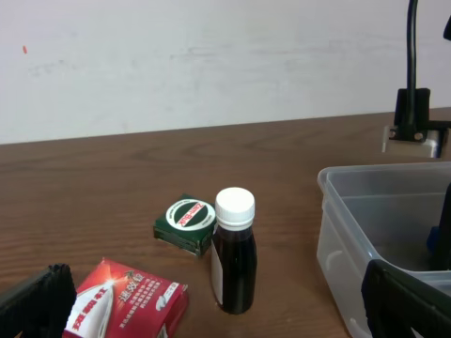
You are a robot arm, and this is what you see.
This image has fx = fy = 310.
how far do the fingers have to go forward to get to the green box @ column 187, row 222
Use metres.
Projected onto the approach axis, the distance from the fingertips to the green box @ column 187, row 222 comes to 0.207 m.
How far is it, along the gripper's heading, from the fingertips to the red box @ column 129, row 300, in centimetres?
In the pointing direction, the distance still to close between the jaws and the red box @ column 129, row 300 is 10.2 cm.
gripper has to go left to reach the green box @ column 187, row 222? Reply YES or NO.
YES
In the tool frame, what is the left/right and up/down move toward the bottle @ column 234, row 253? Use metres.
In gripper coordinates, pointing the fingers straight at the bottle @ column 234, row 253 calls for a shift of 0.019 m right and 0.091 m down.
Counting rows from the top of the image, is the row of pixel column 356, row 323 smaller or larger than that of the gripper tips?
The row number is larger for pixel column 356, row 323.
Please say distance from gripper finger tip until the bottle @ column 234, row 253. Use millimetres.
Measured from the fingertips, the bottle @ column 234, row 253 is 146 mm away.
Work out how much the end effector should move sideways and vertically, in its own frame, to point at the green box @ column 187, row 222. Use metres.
To line the gripper up with the green box @ column 187, row 222 in its own frame, it should move 0.026 m left and 0.129 m down.
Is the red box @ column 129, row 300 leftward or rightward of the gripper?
To center on the red box @ column 129, row 300, the arm must translate left.
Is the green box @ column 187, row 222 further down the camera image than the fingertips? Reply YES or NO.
NO.
